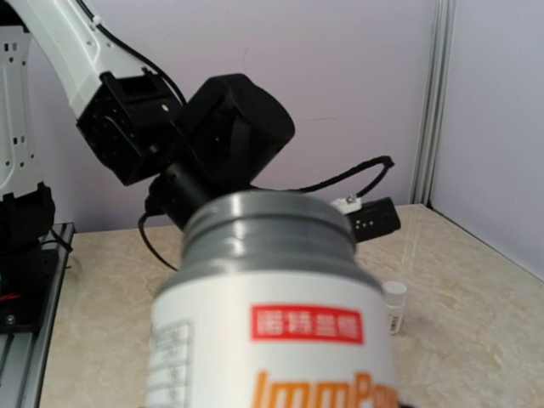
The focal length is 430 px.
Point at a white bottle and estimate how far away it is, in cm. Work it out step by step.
Location: (393, 289)
Opposite edges: (393, 281), (401, 326)
Apparent size = √((401 - 393)² + (326 - 281)²) = 46 px
Actual size ≈ 5.5 cm
Depth = focal length · actual size / apparent size = 430 · 5.5 / 46 = 51.4 cm
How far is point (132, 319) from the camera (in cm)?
50.6
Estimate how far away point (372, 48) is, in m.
0.811
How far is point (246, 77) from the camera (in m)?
0.316
